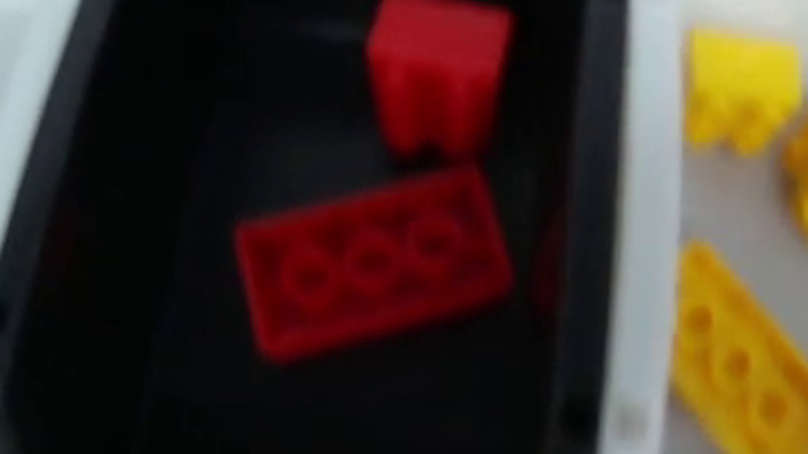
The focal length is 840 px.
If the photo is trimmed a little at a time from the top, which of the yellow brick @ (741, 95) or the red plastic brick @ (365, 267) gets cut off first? The yellow brick
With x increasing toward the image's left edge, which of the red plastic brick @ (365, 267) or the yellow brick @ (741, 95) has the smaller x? The yellow brick
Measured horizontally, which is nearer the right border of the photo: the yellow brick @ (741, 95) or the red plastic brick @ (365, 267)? The yellow brick
